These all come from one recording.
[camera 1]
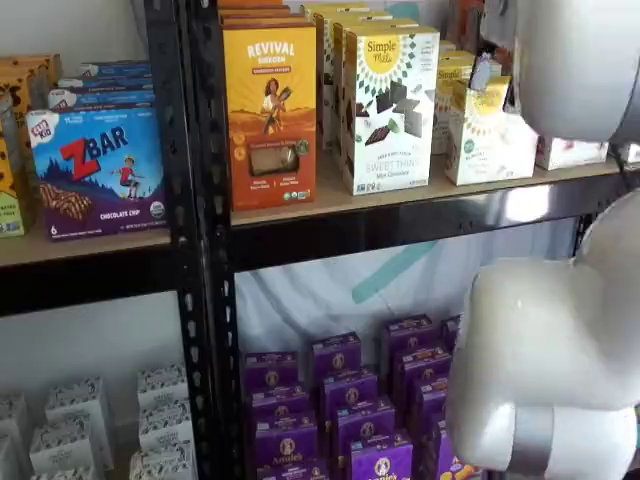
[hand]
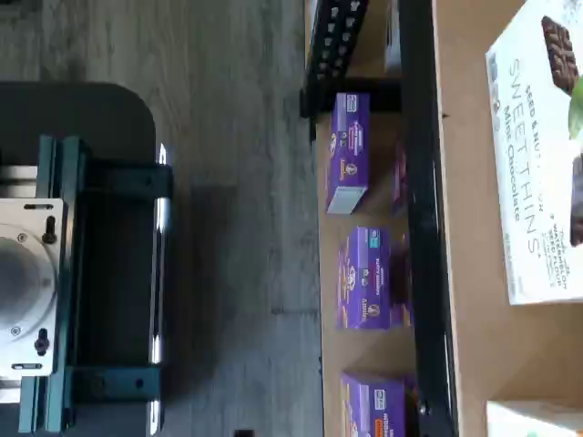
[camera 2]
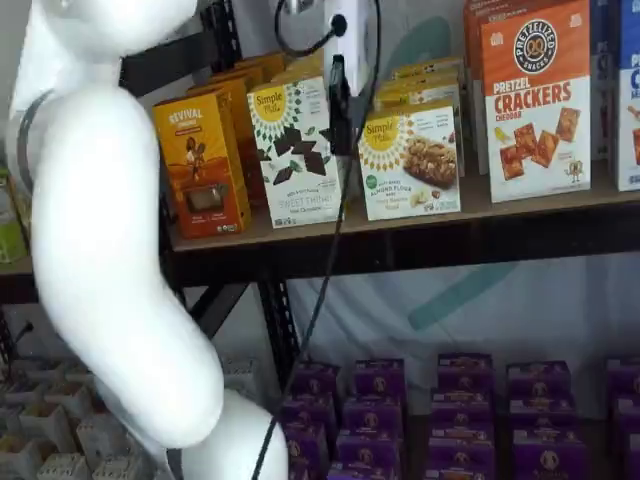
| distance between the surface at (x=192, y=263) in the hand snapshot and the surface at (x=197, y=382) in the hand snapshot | 21.4 cm |
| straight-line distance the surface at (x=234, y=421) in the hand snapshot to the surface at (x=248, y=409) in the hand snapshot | 3.2 cm |
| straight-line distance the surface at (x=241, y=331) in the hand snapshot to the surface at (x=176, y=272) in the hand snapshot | 16.4 cm |
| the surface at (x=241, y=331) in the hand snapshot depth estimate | 100.5 cm |
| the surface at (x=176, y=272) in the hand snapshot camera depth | 101.9 cm |
